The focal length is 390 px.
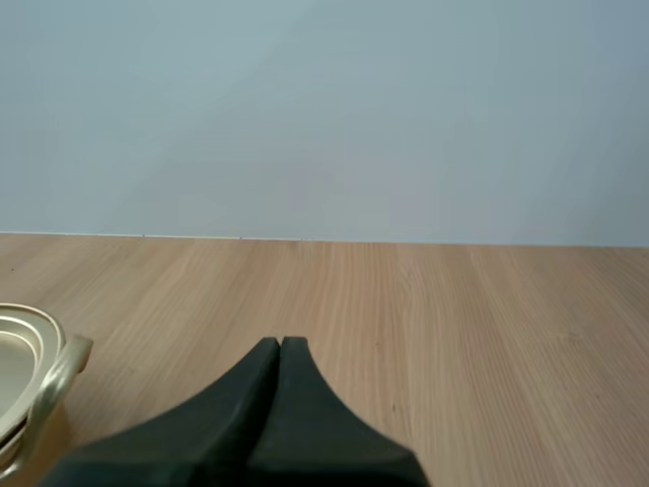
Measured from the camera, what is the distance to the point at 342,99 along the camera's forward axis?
413 mm

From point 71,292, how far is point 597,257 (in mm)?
585

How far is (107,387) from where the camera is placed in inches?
11.93

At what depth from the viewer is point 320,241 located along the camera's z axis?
498 millimetres

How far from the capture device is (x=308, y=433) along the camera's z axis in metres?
0.06

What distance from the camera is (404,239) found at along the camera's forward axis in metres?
0.49

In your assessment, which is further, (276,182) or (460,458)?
(276,182)

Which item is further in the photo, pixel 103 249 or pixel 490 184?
pixel 103 249

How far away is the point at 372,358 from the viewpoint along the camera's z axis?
320 millimetres

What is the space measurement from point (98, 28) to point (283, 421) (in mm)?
475

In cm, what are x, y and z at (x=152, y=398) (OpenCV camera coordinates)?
(-13.1, 11.3, 29.3)

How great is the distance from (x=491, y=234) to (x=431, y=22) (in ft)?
0.80

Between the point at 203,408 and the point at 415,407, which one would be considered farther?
the point at 415,407

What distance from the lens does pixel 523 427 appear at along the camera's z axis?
0.26 metres

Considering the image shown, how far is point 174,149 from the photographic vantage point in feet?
1.51

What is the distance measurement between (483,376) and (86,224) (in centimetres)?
51.9

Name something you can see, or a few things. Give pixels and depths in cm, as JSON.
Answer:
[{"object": "loop handle", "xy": [56, 375], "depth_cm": 19.7}]

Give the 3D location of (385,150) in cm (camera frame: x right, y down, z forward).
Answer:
(6.5, -10.7, 43.6)
